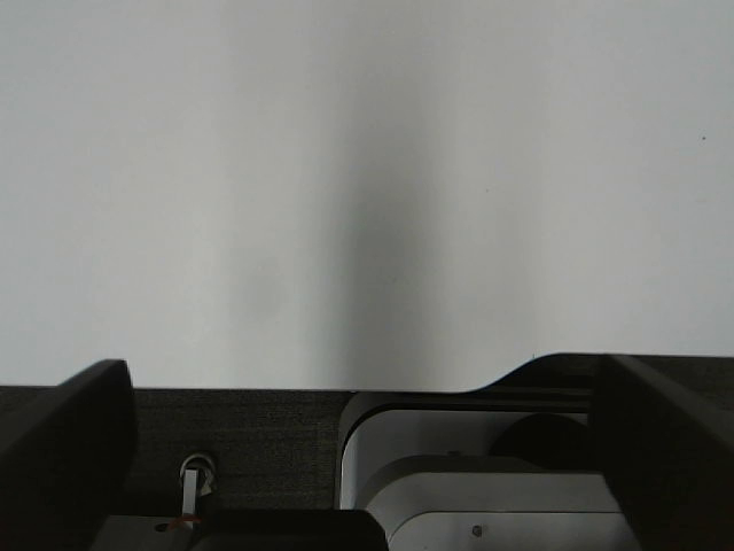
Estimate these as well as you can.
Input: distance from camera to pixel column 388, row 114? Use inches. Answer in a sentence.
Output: The camera sees pixel column 388, row 114 at a depth of 11.6in.
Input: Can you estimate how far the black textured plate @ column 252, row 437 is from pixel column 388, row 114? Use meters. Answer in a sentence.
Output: The distance of pixel column 388, row 114 from the black textured plate @ column 252, row 437 is about 1.030m.
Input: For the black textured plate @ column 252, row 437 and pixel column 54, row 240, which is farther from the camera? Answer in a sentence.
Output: Of the black textured plate @ column 252, row 437 and pixel column 54, row 240, the more distant from the viewpoint is the black textured plate @ column 252, row 437.
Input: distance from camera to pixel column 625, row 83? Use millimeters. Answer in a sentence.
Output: The estimated depth of pixel column 625, row 83 from the camera is 307mm.
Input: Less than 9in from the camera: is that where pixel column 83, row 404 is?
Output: yep
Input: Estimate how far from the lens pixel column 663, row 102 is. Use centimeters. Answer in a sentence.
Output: The distance from the camera to pixel column 663, row 102 is 30.9cm.
